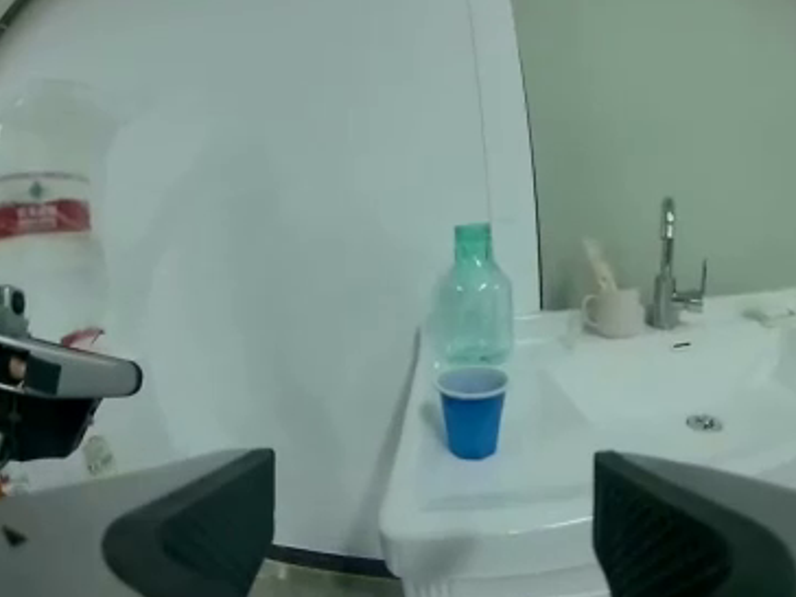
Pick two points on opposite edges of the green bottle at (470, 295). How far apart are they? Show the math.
Physical span ≈ 12.8 cm
Opposite edges: (436, 295), (510, 295)
Span in pixels = 510 - 436 = 74 px
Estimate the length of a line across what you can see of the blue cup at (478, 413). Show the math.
Physical span ≈ 5.3 cm
Opposite edges: (445, 413), (501, 413)
Span in pixels = 501 - 445 = 56 px
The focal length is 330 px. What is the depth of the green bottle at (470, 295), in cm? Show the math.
Depth = focal length · physical span / span in pixels = 330 · 12.8 / 74 = 57.1 cm
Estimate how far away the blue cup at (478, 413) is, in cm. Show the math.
Depth = focal length · physical span / span in pixels = 330 · 5.3 / 56 = 31.2 cm
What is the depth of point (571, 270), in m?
0.75
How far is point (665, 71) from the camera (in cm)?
70.5
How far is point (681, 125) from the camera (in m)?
0.72
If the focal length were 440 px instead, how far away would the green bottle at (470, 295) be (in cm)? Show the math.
Depth = focal length · physical span / span in pixels = 440 · 12.8 / 74 = 76.1 cm
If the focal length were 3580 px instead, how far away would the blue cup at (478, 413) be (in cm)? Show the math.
Depth = focal length · physical span / span in pixels = 3580 · 5.3 / 56 = 338.8 cm
